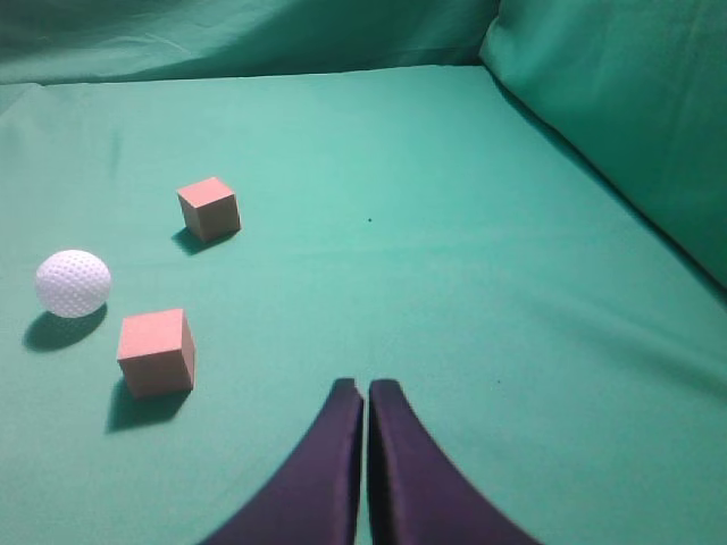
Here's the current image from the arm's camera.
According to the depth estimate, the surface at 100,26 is 65.8 cm from the camera.
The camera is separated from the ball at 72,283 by 31.1 cm.
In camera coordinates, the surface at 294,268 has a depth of 36.5 cm.
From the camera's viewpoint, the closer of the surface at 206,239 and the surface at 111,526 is the surface at 111,526.
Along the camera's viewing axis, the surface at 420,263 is 36.6 cm out.
